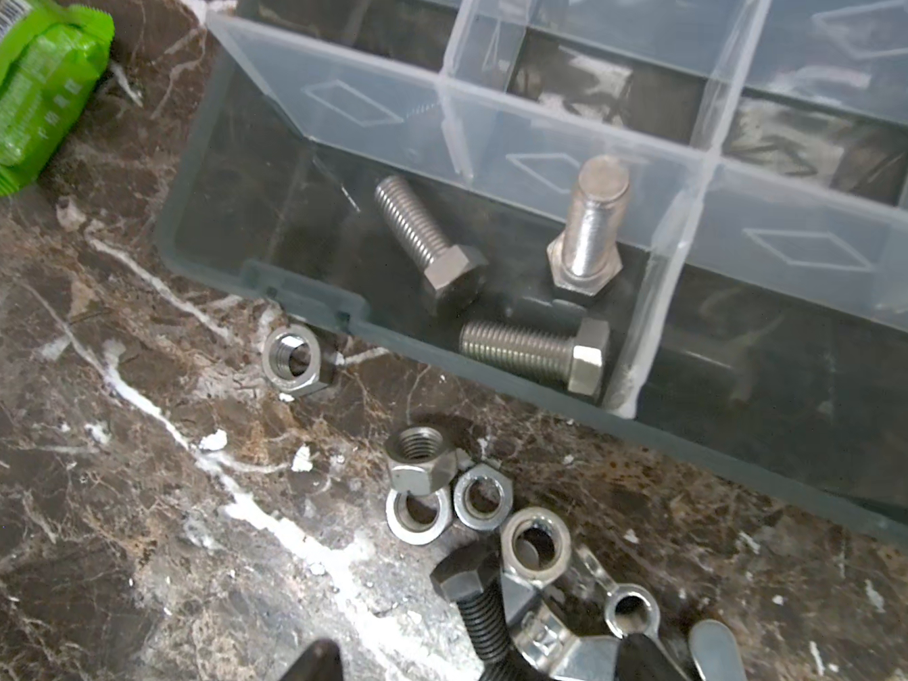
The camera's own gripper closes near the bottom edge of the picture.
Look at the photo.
Robot, how far up or down in your own frame do you need to shift to line up with the green snack wrapper near column 23, row 90 in metres? Use a full sentence. Answer: On the wrist cam picture, the green snack wrapper near column 23, row 90 is away from where the fingers aim, vertically, by 0.110m up.
If you want to line up with the green snack wrapper near column 23, row 90, is it a left or a right move? Use a full sentence. Answer: Measured against the claw, the green snack wrapper near column 23, row 90 lies left.
Estimate how much forward motion is left before the fingertips come level with the green snack wrapper near column 23, row 90. [metres] Use a full sentence. Answer: Ignoring sideways offset, the green snack wrapper near column 23, row 90 is ahead of the fingertips along the gripper's pointing direction by 0.162m.
